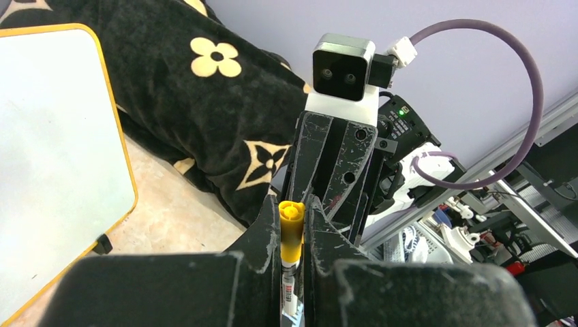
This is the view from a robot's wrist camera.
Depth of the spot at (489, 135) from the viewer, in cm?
70.1
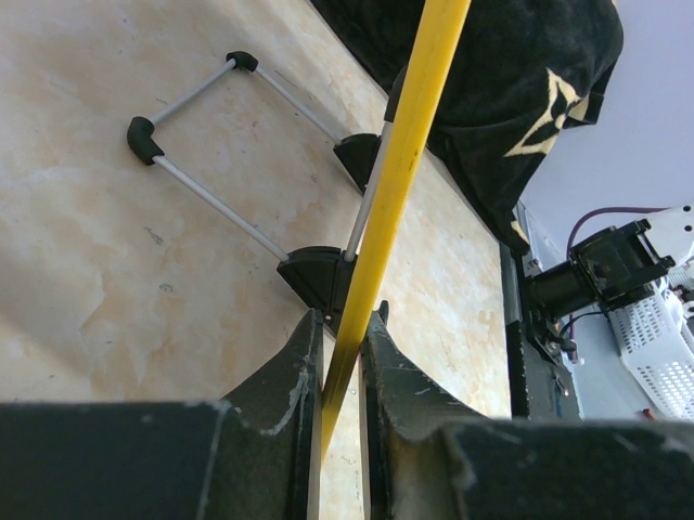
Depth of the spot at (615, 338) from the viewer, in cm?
90.5
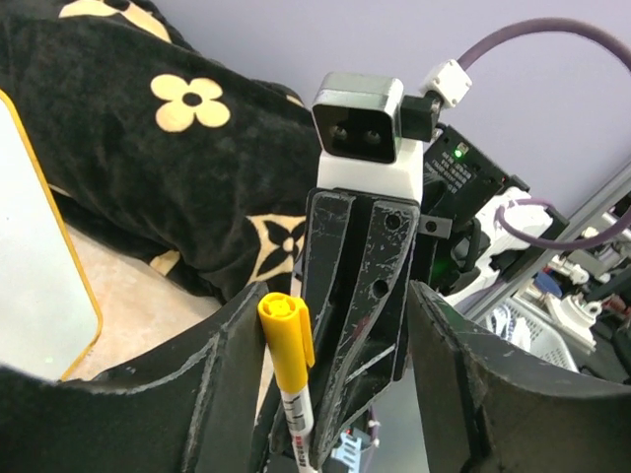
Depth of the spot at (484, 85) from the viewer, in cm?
66.7
